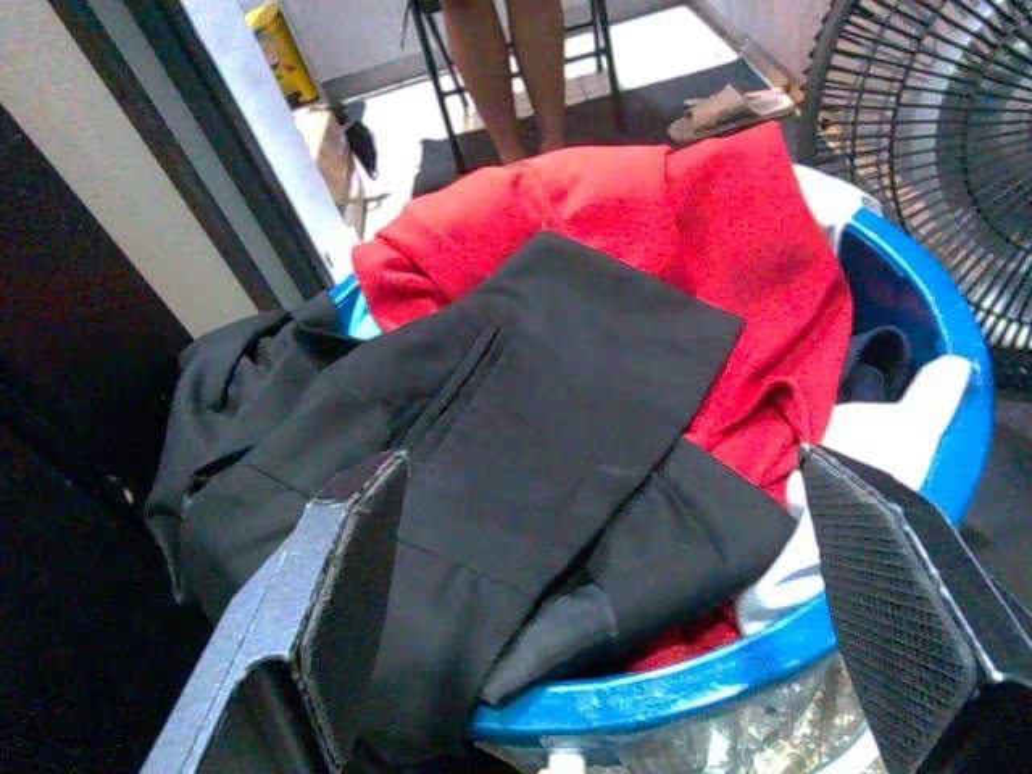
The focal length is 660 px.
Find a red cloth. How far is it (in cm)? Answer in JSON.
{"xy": [711, 216], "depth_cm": 32.5}
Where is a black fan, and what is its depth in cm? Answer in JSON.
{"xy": [919, 92], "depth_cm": 37.0}
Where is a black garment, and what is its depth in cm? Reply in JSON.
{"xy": [536, 399], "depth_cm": 28.2}
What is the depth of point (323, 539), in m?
0.083
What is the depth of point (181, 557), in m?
0.257
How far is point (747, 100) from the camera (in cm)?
134.9
